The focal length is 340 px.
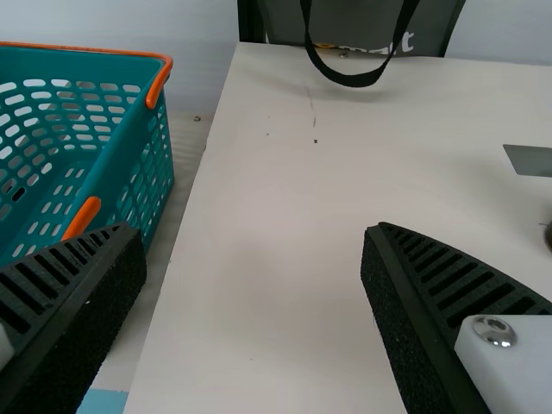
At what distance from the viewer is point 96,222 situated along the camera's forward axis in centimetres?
28.6

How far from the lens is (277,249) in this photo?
1.016 ft

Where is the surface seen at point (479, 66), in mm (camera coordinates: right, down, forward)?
(317, -211, 520)

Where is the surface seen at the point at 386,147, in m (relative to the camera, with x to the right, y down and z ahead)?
(0.132, -0.065, 0.401)

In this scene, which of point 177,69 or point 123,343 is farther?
point 177,69

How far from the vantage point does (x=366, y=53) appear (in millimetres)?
532

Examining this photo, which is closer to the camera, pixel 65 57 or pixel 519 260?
pixel 519 260

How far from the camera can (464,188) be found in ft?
1.20

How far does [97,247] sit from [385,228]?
92 mm

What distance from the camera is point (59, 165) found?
1.778 ft

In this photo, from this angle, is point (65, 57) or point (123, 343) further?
point (65, 57)

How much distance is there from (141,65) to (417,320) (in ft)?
1.51

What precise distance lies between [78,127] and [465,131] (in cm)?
55.5

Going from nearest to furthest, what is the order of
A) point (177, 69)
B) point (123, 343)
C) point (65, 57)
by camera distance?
point (123, 343) → point (65, 57) → point (177, 69)

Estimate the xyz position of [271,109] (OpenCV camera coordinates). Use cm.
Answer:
(-0.6, -11.9, 43.7)

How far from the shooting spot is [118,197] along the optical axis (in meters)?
0.33

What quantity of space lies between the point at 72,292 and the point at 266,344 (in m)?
0.20

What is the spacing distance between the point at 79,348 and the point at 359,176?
12.95 inches

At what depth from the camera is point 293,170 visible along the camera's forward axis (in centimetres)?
37.2

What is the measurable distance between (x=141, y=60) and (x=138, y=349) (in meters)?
0.35

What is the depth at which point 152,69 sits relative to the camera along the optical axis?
431 mm

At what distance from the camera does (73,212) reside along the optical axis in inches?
9.85

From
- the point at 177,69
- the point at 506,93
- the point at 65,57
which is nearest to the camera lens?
the point at 65,57
